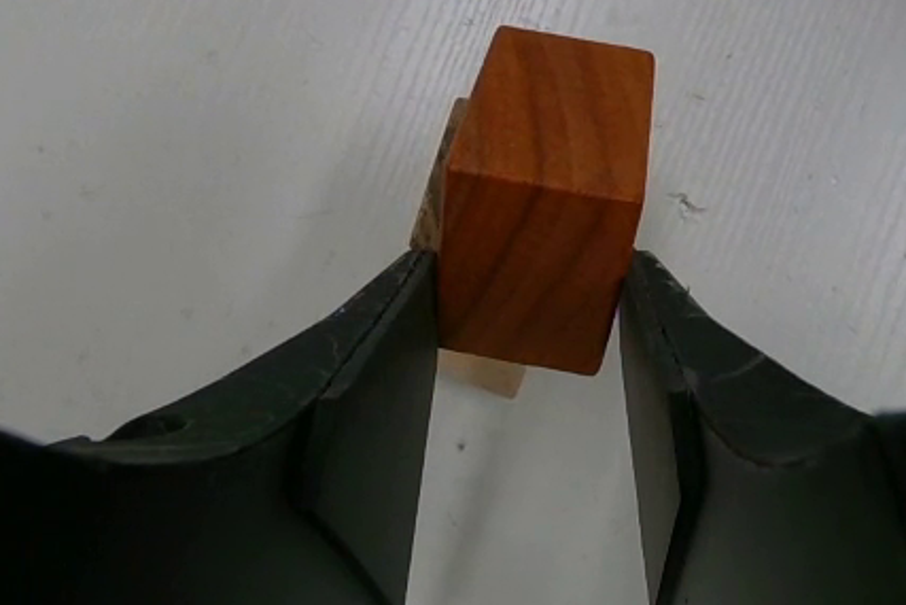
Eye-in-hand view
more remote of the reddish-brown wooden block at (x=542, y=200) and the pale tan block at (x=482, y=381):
The pale tan block.
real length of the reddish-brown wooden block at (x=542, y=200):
2.3 inches.
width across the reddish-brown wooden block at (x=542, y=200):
1.2 inches.
